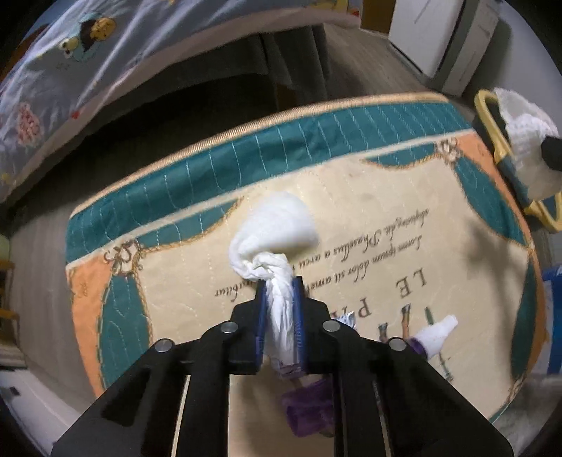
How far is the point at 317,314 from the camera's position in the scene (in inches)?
3.49

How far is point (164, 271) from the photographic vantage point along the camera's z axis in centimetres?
14.1

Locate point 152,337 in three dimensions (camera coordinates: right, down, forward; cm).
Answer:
(-9.5, 7.7, 12.5)

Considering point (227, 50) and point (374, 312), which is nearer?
point (374, 312)

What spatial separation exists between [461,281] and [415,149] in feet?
0.409

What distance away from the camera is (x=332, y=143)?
0.548ft

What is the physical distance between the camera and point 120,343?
4.79 inches

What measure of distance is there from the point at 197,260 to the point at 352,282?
0.107 meters

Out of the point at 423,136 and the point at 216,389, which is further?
the point at 423,136

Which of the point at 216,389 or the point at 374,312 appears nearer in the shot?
the point at 216,389

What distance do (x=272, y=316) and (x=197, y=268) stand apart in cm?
6.7

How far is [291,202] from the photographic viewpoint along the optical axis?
5.91 inches

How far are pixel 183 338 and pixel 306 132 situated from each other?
0.603 ft

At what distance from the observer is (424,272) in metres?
0.133

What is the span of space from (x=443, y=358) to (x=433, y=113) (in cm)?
25.4

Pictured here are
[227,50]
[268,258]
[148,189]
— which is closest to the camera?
[268,258]

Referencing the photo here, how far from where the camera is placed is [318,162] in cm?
16.3

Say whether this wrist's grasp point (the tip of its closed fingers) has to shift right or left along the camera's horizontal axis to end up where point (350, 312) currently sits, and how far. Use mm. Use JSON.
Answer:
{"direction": "right", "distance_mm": 46}

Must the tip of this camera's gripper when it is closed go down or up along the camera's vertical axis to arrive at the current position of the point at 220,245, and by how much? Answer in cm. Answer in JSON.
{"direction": "up", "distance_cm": 2.6}

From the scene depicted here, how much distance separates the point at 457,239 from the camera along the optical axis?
138mm

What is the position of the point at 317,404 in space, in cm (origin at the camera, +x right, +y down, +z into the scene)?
(2.0, 9.4, 8.9)

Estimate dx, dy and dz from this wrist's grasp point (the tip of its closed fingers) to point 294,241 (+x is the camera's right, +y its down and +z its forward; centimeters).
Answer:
(0.9, -2.9, 0.7)

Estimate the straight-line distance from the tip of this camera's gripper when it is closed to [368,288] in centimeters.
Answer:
5.9

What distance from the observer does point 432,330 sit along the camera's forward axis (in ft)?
0.339

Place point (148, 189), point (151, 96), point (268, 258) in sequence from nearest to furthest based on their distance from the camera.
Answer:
point (268, 258), point (148, 189), point (151, 96)

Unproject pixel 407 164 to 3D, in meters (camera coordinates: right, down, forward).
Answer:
(0.110, -0.059, 0.160)

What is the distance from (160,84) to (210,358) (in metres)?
0.472
